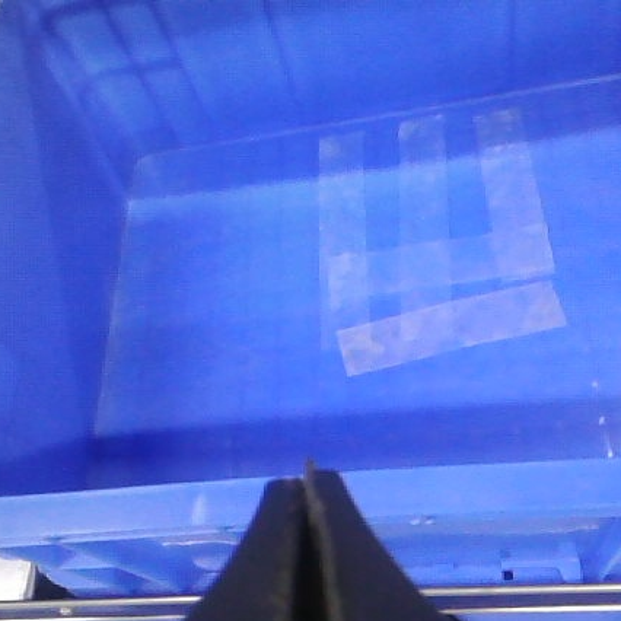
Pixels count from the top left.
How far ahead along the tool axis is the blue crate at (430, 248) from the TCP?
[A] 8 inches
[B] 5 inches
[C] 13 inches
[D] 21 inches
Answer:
[C] 13 inches
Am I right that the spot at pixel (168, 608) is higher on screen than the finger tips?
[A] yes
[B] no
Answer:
[B] no
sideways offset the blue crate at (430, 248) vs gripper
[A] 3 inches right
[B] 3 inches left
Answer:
[A] 3 inches right
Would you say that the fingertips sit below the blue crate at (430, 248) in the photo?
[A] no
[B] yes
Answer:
[B] yes
